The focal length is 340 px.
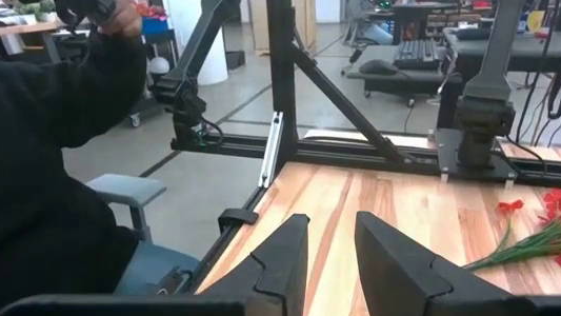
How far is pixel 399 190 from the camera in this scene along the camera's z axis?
58.9 centimetres

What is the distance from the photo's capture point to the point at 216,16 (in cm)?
68.6

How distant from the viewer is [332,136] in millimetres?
785

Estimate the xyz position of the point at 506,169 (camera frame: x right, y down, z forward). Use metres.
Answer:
(0.402, 0.019, 0.581)

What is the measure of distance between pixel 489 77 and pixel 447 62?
564mm

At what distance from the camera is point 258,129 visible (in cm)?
313.9

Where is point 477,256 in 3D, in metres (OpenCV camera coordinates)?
(0.260, 0.130, 0.433)

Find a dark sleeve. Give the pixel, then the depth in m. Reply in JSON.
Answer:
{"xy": [100, 96], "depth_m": 0.553}

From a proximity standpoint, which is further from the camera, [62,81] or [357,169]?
[357,169]

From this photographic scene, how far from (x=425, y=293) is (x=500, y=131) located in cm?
61.5

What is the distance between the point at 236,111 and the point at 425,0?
7.554 ft

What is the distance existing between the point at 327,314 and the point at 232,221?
0.721ft

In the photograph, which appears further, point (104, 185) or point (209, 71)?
point (209, 71)

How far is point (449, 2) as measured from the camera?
343.2 cm

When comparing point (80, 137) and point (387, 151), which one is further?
point (387, 151)

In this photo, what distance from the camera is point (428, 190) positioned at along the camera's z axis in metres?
0.583

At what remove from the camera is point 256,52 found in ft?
18.435

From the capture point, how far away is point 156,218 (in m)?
2.043
